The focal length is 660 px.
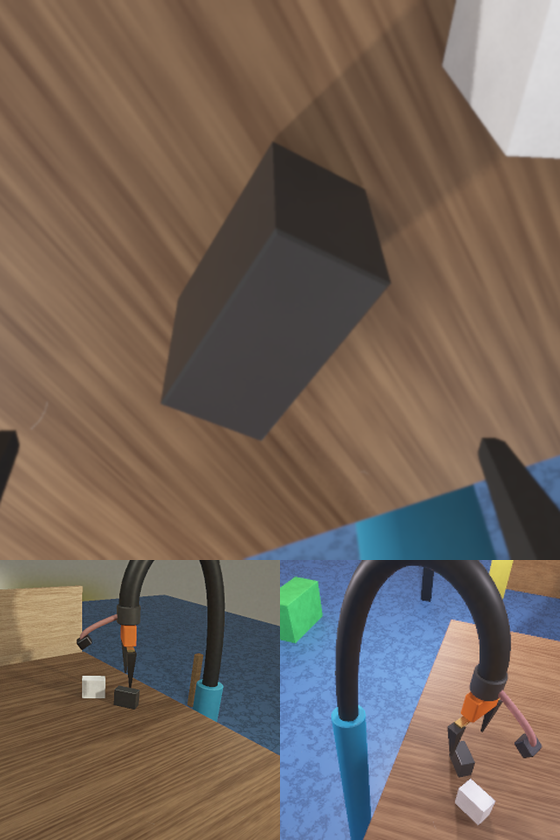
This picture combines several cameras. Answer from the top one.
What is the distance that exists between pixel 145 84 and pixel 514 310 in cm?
14.7

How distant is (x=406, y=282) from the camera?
0.226 metres

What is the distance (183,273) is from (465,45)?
0.370 feet

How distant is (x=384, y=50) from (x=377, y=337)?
0.340 ft

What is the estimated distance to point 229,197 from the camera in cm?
20.6

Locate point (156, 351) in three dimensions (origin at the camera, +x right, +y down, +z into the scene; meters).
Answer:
(-0.046, 0.027, 0.242)

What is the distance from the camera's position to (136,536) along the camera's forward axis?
311 mm

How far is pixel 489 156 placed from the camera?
0.200m

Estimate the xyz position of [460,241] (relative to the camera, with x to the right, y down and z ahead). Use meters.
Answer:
(0.059, -0.013, 0.217)

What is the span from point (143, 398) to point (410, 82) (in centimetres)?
15.4

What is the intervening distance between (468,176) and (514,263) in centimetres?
3.9

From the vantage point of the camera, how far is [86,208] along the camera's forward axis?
20.7 centimetres

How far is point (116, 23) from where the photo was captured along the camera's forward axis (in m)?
0.174

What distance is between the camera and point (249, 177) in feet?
0.662

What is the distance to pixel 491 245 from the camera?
0.219 m

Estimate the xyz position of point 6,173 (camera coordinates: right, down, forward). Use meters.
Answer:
(-0.084, -0.033, 0.199)

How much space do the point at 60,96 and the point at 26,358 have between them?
105mm

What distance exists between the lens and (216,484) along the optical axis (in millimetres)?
289
